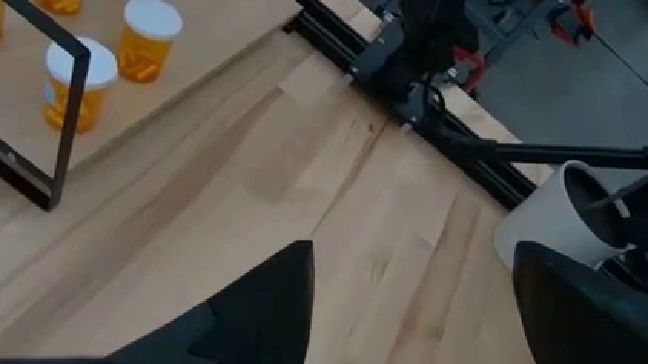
### What's the length of the vector from the point at [429, 23] to the point at [570, 314] (cm)? Leave out the unit.
58.0

### What's the length of the vector from the point at [453, 215] to the point at [163, 277] (cm)? Leave out the unit.
38.6

### What's the length of the vector from the point at [100, 122] to the point at [69, 354] (cm)? Leave out the unit.
18.3

### Depth reading at the point at [453, 215] (cm)? Leave out the unit.
66.1

### Camera-to-point at [429, 23] range (cm)? Leave out the unit.
60.8

### what depth is the point at [570, 314] at
Use cm. Leave out the unit.
7.9

